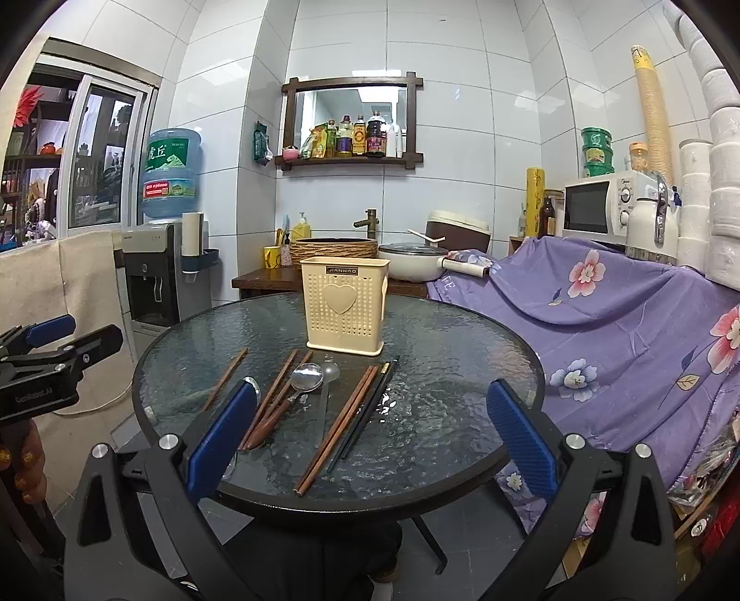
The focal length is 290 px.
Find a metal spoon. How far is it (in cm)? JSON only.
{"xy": [329, 368], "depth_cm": 40.8}
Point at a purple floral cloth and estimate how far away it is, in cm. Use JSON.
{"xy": [607, 378], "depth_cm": 46.8}
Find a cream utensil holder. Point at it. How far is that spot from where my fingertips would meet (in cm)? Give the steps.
Where the fingertips would meet: pixel (371, 376), depth: about 12.9 cm
Cream utensil holder: pixel (342, 291), depth: about 46.5 cm
Ahead = object depth - fingertip depth = 46.5 - 12.9 = 33.6 cm
Right of the fingertips: about -4.5 cm
Down from the fingertips: about -4.9 cm
Total distance = sqrt(ahead^2 + right^2 + down^2) = sqrt(33.6^2 + (-4.5)^2 + (-4.9)^2) = 34.3 cm
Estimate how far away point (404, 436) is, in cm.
28.9
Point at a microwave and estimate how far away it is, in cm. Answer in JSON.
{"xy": [600, 203], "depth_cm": 72.6}
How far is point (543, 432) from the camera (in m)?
0.07
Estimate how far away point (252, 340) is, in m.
0.53
